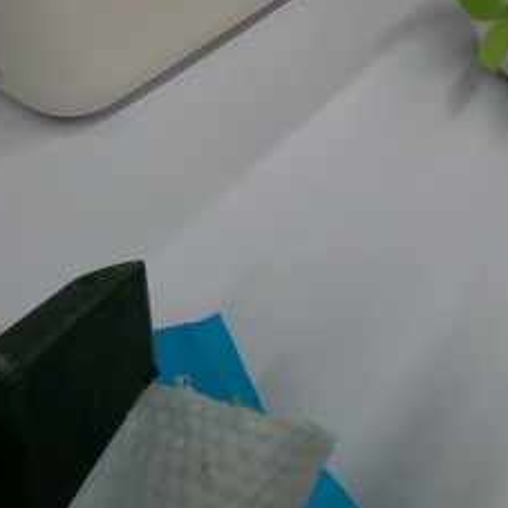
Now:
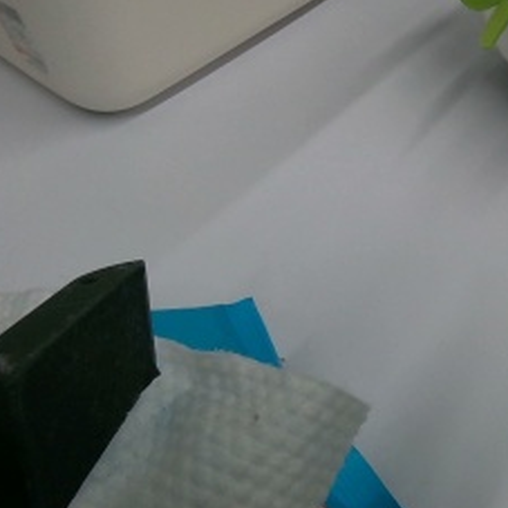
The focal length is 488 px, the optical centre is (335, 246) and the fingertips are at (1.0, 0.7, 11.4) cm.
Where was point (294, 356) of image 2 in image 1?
[269, 371]
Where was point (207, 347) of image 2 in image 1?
[167, 374]
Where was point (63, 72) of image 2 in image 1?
[18, 78]
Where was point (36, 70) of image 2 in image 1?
out of view
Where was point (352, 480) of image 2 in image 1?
[324, 506]
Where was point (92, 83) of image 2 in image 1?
[51, 89]
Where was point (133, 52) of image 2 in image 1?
[93, 54]
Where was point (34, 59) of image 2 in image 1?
out of view
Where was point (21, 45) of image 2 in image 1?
out of view
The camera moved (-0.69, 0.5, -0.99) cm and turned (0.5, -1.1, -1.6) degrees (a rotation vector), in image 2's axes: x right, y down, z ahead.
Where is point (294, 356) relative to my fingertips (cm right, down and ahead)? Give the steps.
Same point in image 1: (269, 371)
Lens distortion: small
Without the rotation = (269, 371) rotated by (-0.5, 1.1, 1.6) degrees = (275, 373)
Shift in x = 275 − 294 = -19 px
Pixels from centre = 275 − 335 = -60 px
Depth = (focal length × move right − pixels from centre × move ahead) / shift = (488 × (-0.69) − (-60) × (-0.99)) / (-19) = (-336.72 − 59.4) / (-19) = -396.12 / (-19) = 20.8 cm
Right of the camera = (x − centre x) × depth / focal length = (294 − 335) × 20.8 / 488 = -1.7 cm
Down from the camera = (y − centre y) × depth / focal length = (356 − 246) × 20.8 / 488 = 4.7 cm
From the fingertips = (right, down, depth) − fingertips = (-1.7, 4.7, 20.8) − (1.0, 0.7, 11.4) = (-2.7, 4.0, 9.4) cm
Between the fingers? no
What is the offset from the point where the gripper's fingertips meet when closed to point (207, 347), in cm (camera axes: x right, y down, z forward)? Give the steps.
Same point in image 1: (167, 374)
Lens distortion: small
Without the rotation = (167, 374) rotated by (-0.5, 1.1, 1.6) degrees = (173, 373)
Shift in x = 173 − 207 = -34 px
Pixels from centre = 173 − 335 = -162 px
Depth = (focal length × move right − pixels from centre × move ahead) / shift = (488 × (-0.69) − (-162) × (-0.99)) / (-34) = (-336.72 − 160.38) / (-34) = -497.1 / (-34) = 14.6 cm
Right of the camera = (x − centre x) × depth / focal length = (207 − 335) × 14.6 / 488 = -3.8 cm
Down from the camera = (y − centre y) × depth / focal length = (347 − 246) × 14.6 / 488 = 3.0 cm
From the fingertips = (right, down, depth) − fingertips = (-3.8, 3.0, 14.6) − (1.0, 0.7, 11.4) = (-4.8, 2.3, 3.2) cm
Between the fingers? no
